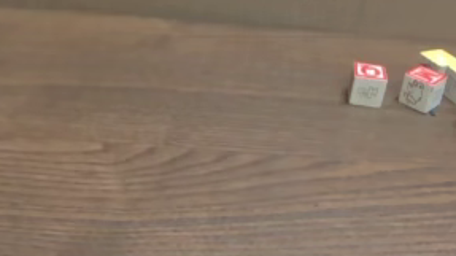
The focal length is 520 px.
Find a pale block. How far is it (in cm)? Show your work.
Location: (423, 86)
Edge pixels: (416, 108), (429, 69)
Size in pixels = sqrt((429 - 416)^2 + (108 - 69)^2) = 41 px
Actual size ≈ 3.8 cm
Depth = focal length * actual size / size in pixels = 520 * 3.8 / 41 = 48.2 cm
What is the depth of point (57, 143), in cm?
39.4
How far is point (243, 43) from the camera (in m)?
0.577
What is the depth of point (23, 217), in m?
0.326
